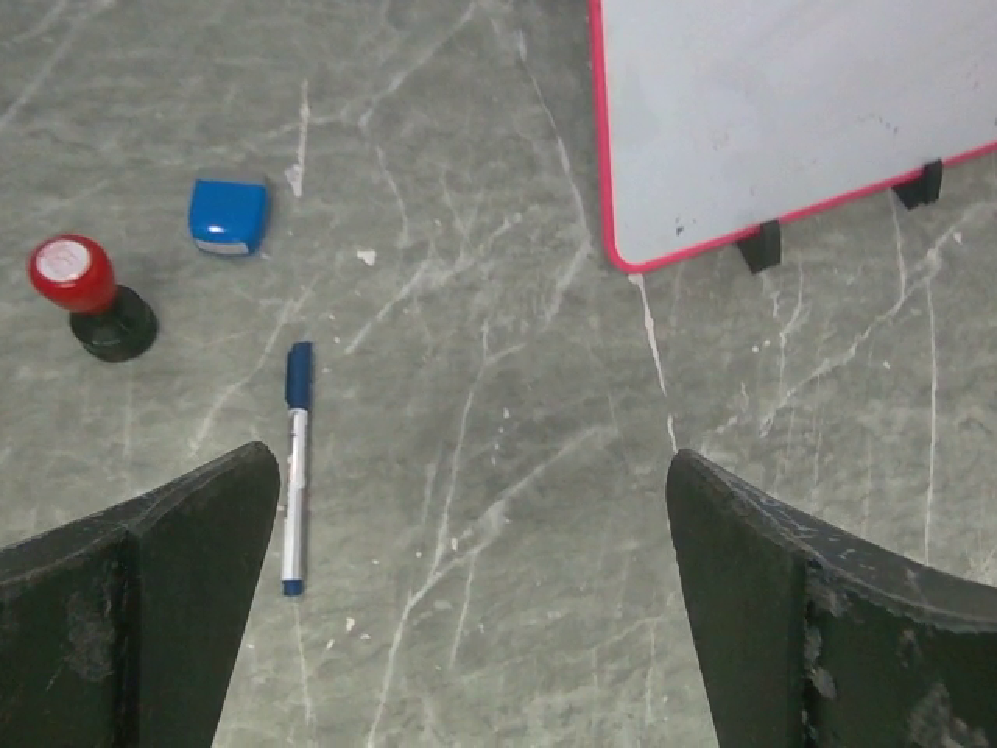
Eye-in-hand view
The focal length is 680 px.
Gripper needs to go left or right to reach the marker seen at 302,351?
Left
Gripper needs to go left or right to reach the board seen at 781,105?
Right
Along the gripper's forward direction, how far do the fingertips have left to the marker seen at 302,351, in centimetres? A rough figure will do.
Around 18 centimetres
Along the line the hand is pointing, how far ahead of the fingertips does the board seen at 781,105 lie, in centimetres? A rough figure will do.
Around 31 centimetres
